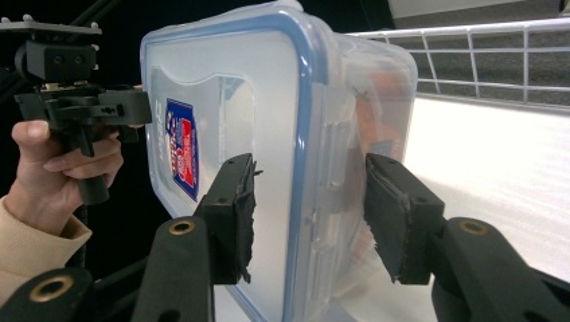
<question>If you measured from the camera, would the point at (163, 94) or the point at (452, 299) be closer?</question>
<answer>The point at (452, 299).</answer>
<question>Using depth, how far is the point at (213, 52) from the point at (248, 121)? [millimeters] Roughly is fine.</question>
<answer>49 millimetres.</answer>
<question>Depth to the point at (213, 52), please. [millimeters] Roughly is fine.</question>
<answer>145 millimetres.</answer>
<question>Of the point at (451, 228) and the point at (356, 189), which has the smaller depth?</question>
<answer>The point at (451, 228).</answer>
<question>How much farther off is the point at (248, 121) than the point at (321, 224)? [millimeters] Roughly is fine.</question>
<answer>27 millimetres.</answer>
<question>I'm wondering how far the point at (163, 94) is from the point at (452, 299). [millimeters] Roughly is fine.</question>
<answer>223 millimetres.</answer>
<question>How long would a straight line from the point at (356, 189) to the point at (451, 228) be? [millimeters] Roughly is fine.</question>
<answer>39 millimetres.</answer>
